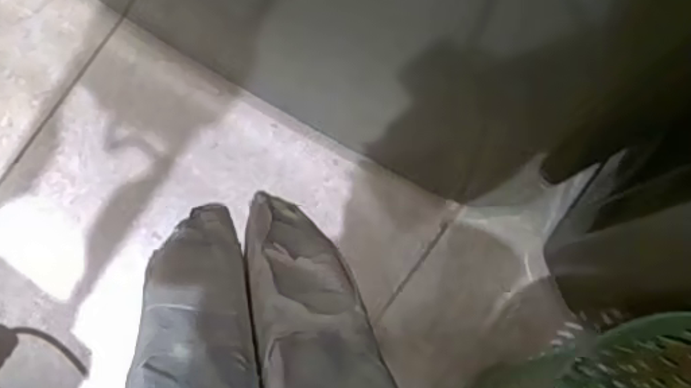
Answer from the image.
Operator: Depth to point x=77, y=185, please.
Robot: 71.7 centimetres
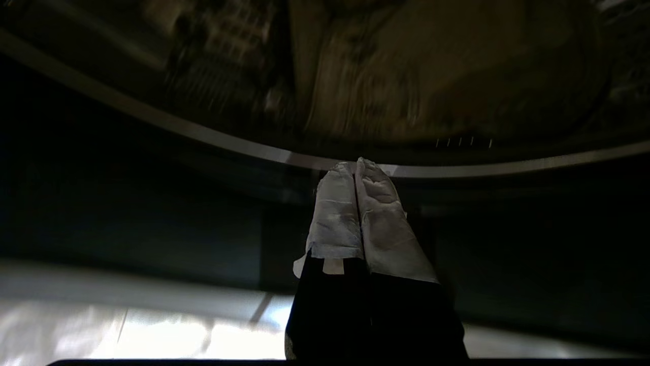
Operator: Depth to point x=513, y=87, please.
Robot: 25.0 centimetres
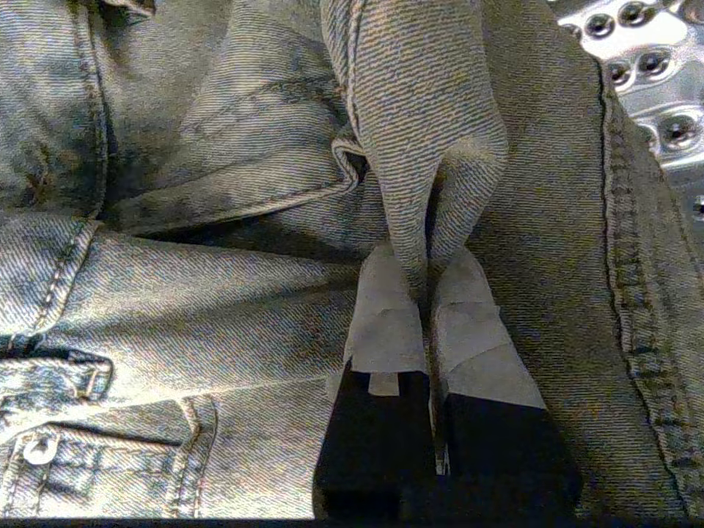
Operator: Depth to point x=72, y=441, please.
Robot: 16.1 centimetres
